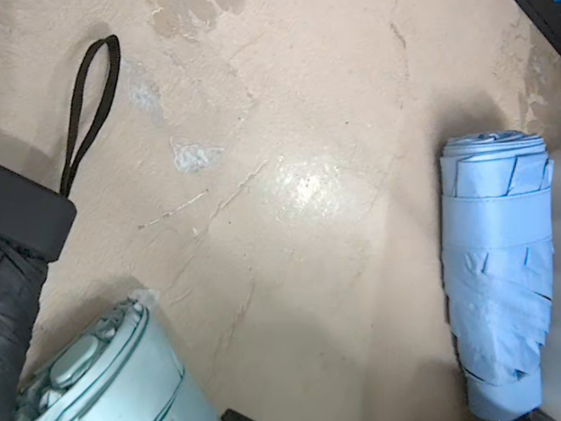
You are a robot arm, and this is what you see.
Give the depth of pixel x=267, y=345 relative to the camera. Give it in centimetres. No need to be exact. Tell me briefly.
The picture puts pixel x=267, y=345 at a depth of 30 centimetres.
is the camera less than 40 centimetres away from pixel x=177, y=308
Yep
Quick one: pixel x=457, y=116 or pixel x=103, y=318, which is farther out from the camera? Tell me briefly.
For pixel x=103, y=318 versus pixel x=457, y=116, the deeper object is pixel x=457, y=116.
